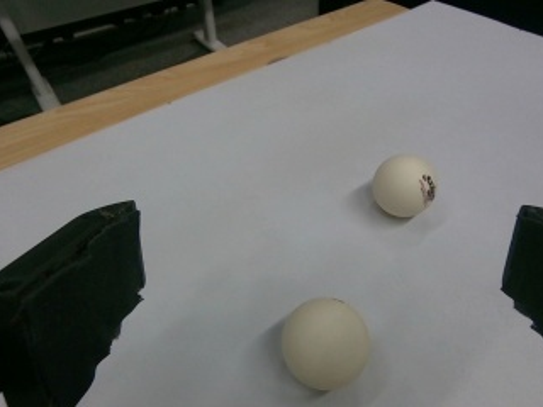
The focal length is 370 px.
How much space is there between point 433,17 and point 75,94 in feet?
4.89

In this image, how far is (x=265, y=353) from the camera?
0.607ft

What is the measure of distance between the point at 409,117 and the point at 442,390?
0.22 metres

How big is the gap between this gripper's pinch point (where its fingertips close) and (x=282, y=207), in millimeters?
138

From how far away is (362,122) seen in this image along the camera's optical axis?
31.2 cm

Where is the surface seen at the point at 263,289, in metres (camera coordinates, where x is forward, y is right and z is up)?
(0.209, -0.004, -0.049)

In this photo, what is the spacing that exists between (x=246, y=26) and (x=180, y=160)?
75.34 inches

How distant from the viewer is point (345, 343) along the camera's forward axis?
154mm

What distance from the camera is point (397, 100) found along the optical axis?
13.18 inches

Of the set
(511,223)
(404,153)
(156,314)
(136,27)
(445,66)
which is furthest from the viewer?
(136,27)

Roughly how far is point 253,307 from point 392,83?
265 mm

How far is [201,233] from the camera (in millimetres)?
238

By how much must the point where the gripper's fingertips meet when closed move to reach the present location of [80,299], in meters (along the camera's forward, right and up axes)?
(-0.047, -0.048, -0.009)

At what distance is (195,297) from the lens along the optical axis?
20.8 cm

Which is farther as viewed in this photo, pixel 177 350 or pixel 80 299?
pixel 177 350

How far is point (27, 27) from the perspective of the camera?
1.36 meters

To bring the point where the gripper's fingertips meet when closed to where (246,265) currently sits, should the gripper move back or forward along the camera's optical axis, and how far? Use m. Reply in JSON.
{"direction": "forward", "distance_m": 0.108}

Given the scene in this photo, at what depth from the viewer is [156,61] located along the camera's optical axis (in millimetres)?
1710

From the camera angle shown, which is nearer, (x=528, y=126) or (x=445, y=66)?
(x=528, y=126)

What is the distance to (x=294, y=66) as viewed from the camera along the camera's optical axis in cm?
38.1

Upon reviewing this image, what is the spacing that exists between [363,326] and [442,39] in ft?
1.27

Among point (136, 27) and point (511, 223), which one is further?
point (136, 27)

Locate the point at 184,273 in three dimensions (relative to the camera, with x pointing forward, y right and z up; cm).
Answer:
(21.8, -5.1, -4.1)

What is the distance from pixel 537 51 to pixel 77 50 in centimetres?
195.6

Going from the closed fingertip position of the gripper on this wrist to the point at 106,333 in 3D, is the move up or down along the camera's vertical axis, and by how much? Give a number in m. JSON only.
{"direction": "down", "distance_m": 0.018}

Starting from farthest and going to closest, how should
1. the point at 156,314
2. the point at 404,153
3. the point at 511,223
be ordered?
the point at 404,153 → the point at 511,223 → the point at 156,314

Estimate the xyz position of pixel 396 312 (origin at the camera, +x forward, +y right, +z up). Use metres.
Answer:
(0.197, 0.068, -0.060)
